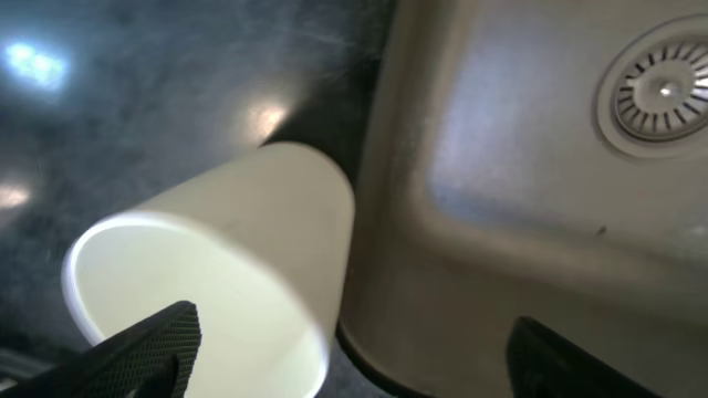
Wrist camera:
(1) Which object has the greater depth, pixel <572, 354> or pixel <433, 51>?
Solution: pixel <433, 51>
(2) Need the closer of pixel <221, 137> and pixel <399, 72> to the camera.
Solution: pixel <399, 72>
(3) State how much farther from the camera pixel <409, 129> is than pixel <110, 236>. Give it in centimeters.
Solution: 7.0 cm
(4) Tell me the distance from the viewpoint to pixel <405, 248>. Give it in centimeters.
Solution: 17.8 cm
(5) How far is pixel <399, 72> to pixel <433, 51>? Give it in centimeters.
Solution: 1.5 cm
